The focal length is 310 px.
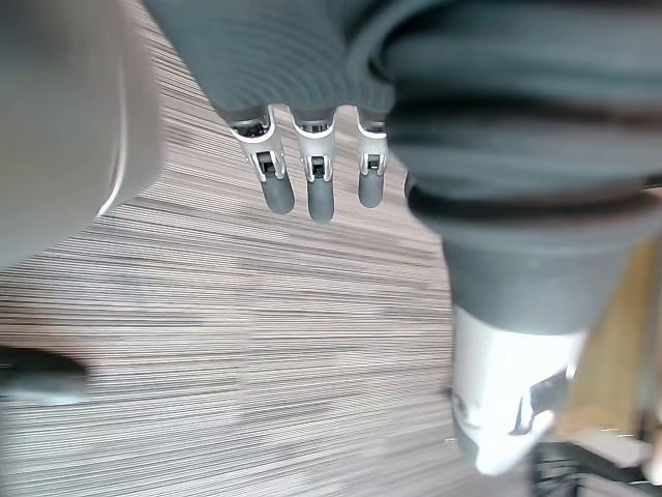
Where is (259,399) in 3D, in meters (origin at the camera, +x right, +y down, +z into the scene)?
(-0.158, 0.275, 0.607)

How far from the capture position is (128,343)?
485 mm

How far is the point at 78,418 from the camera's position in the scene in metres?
0.46

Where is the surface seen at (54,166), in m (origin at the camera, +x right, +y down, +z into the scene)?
(-0.161, -0.051, 0.175)

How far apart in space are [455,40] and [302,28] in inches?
1.14

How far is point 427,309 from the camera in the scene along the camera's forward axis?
32.98 inches

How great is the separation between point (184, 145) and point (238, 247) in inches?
7.37

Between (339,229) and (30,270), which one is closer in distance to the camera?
(30,270)

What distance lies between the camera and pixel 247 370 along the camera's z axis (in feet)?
1.94

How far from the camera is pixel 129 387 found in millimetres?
489

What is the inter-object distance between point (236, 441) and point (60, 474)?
0.26 meters

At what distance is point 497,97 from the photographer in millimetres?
46

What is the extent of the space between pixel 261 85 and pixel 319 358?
2.145 ft

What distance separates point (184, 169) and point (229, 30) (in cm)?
51.8

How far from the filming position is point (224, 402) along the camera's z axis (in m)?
0.57

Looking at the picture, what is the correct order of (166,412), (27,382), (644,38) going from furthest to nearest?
(166,412)
(27,382)
(644,38)

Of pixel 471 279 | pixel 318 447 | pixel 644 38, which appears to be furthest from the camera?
pixel 318 447

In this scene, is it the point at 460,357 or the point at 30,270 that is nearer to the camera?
the point at 460,357

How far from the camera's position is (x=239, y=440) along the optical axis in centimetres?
58.9

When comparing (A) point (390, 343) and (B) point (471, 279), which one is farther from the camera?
(A) point (390, 343)

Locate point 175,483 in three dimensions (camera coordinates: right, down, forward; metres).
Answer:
(-0.281, 0.383, 0.531)

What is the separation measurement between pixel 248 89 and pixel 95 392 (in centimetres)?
57.4

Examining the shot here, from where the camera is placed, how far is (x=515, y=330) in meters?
0.06
